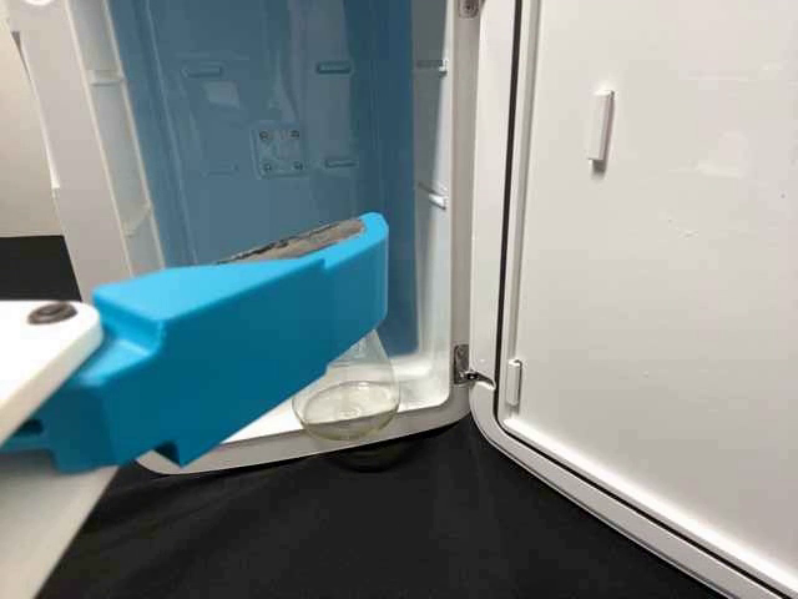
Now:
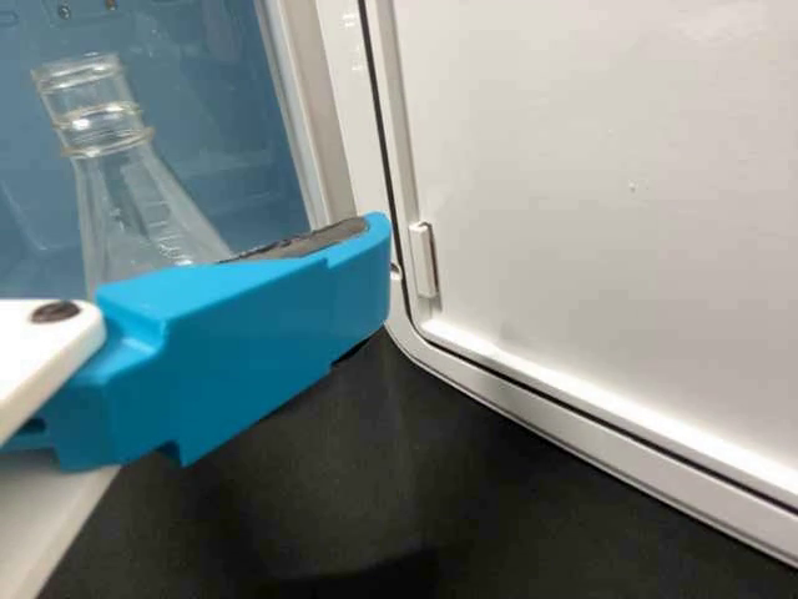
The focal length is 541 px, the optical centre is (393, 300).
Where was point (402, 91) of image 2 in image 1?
[517, 288]
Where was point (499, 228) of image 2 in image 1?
[568, 375]
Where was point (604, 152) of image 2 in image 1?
[634, 353]
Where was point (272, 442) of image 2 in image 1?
[400, 487]
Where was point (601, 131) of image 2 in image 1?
[634, 342]
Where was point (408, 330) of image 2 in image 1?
[493, 422]
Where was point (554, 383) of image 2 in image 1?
[593, 471]
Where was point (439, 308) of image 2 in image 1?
[517, 412]
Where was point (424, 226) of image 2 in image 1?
[517, 362]
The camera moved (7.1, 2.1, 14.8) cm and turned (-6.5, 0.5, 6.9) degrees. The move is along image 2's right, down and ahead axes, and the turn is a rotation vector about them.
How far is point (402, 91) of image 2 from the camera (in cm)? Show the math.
Same point in image 1: (517, 288)
Lens distortion: small
Corrected for the turn = (517, 288) rotated by (6.5, -0.5, -6.9) degrees = (507, 212)
Parallax in y = 212 - 91 = 121 px
Pixels from centre = 212 - 300 = -88 px
Depth = (focal length × move down - pixels from centre × move ahead) / parallax = (541 × 2.1 - (-88) × 14.8) / 121 = (1136.1 - (-1302.4)) / 121 = 2438.5 / 121 = 20.2 cm
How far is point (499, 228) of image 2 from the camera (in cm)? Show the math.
Same point in image 1: (568, 375)
Lens distortion: small
Corrected for the turn = (568, 375) rotated by (6.5, -0.5, -6.9) degrees = (566, 292)
Parallax in x = 566 - 499 = 67 px
Pixels from centre = 566 - 393 = 173 px
Depth = (focal length × move right - pixels from centre × move ahead) / parallax = (541 × 7.1 - 173 × 14.8) / 67 = (3841.1 - 2560.4) / 67 = 1280.7 / 67 = 19.1 cm
